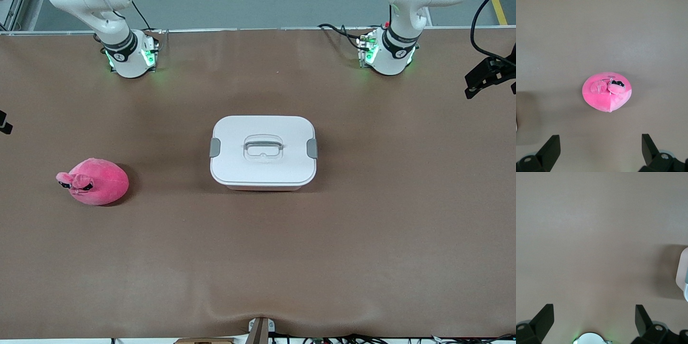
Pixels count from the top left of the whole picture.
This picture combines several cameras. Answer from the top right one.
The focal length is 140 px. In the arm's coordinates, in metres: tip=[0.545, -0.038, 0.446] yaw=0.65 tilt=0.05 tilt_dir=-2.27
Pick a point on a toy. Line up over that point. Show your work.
Toy: at (607, 91)
Going straight down, the gripper lands at: (610, 93)
Error right in the picture ~ -0.010 m
Error up in the picture ~ 0.007 m
Picture right, in the arm's axes = (cos(yaw), sin(yaw)) = (cos(0.65), sin(0.65)) = (0.796, 0.605)
Picture up, in the arm's axes = (-sin(yaw), cos(yaw)) = (-0.605, 0.796)
Move = error right * picture right + error up * picture up = -0.010 * (0.796, 0.605) + 0.007 * (-0.605, 0.796) = (-0.012, 0.000) m
Target = tip + move = (0.545, -0.038) + (-0.012, 0.000) = (0.533, -0.038) m
Length of the move = sqrt((-0.012)**2 + 0.000**2) = 0.012 m
Lined up before moving (within 0.02 m)? 0.012 < 0.02, so yes
